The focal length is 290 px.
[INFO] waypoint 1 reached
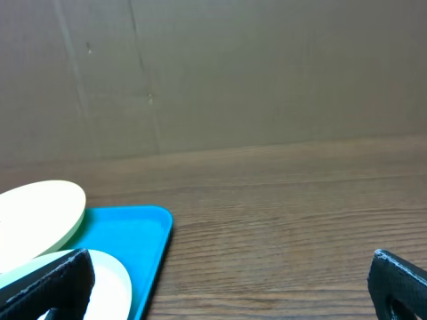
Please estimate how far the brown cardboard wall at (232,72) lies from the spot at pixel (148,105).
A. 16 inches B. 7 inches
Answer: B
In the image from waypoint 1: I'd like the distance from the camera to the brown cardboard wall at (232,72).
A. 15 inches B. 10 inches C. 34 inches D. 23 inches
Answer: D
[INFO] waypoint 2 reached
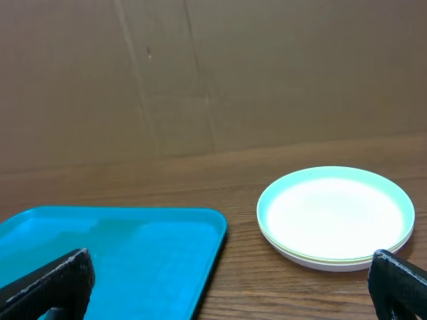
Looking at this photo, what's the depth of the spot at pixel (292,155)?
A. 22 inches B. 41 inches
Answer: A
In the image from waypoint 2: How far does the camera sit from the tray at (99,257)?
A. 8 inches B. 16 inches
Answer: B
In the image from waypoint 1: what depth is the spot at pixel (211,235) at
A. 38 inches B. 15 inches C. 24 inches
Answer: B
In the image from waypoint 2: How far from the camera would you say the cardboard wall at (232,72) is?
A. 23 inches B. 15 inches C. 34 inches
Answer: A
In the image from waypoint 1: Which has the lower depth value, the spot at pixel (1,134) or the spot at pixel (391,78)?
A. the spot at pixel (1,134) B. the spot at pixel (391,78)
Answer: B
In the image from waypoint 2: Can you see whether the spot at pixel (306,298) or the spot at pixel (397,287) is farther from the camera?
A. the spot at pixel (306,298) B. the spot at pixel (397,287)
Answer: A
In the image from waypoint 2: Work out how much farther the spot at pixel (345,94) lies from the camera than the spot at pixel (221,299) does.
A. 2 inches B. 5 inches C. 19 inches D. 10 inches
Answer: D
